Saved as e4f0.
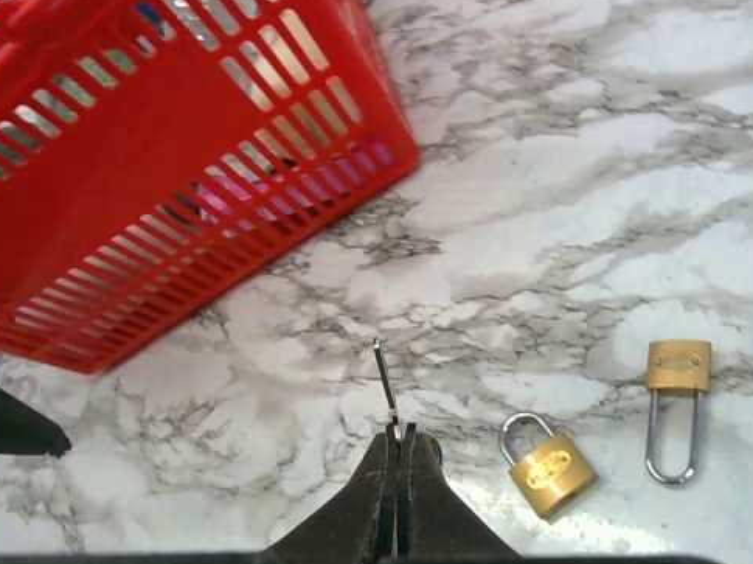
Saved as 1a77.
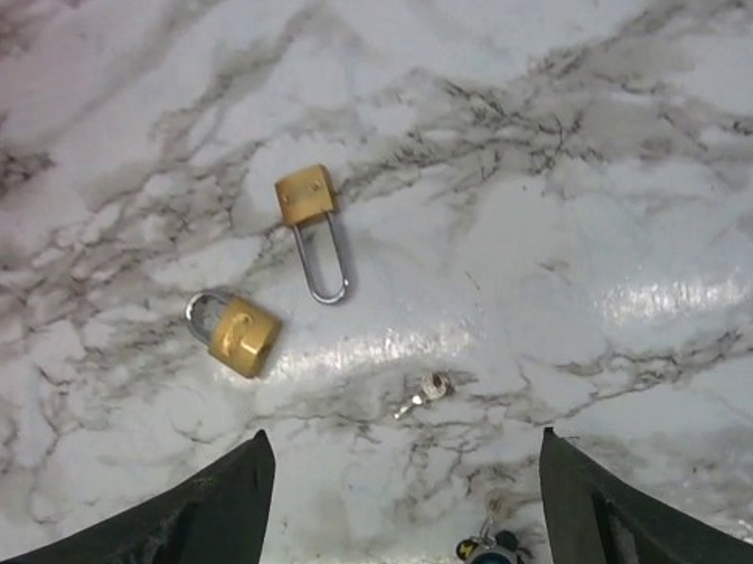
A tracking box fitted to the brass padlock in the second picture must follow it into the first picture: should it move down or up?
down
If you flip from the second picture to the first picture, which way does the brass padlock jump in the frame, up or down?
down
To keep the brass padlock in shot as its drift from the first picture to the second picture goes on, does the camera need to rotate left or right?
left
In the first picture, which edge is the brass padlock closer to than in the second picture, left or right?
right
